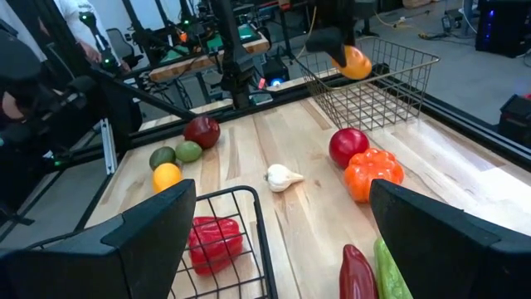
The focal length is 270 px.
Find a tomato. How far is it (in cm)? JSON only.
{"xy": [349, 140], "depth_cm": 45.0}
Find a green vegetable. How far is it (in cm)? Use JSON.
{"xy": [188, 150], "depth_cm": 60.1}
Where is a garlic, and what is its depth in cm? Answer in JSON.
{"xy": [279, 177], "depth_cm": 44.6}
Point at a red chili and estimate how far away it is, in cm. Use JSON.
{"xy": [358, 283], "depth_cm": 26.9}
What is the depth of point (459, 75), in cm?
242.9
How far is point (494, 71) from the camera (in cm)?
233.9
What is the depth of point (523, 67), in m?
2.277
